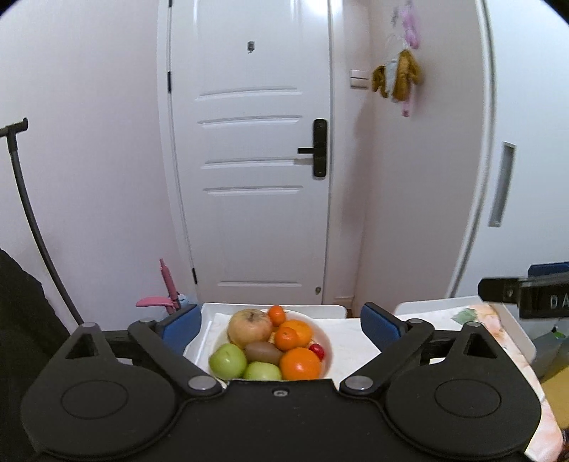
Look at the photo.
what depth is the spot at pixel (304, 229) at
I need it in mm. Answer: It's about 1364 millimeters away.
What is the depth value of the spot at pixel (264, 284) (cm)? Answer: Its depth is about 153.8 centimeters.
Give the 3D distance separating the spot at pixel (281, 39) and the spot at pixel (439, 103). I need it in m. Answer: That's roughly 0.815 meters.
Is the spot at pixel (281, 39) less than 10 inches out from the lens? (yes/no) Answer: No
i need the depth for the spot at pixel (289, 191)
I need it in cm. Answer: Estimated at 127.4 centimeters.
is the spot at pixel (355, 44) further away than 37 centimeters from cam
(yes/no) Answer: Yes
